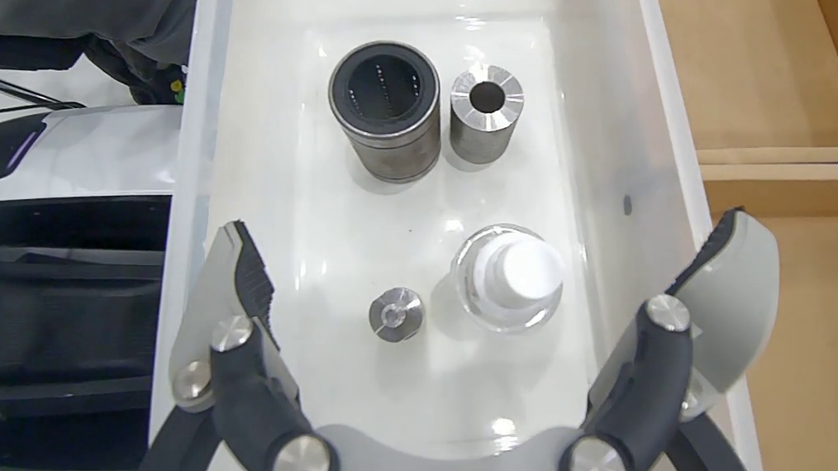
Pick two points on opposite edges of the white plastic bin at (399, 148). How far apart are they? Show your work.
True size ≈ 19.5 cm
Endpoints: (182, 129), (699, 176)
Size in pixels = √((699 − 182)² + (176 − 129)²) = 519 px
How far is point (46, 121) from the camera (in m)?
0.496
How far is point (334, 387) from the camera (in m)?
0.214
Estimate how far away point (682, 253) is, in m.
0.150
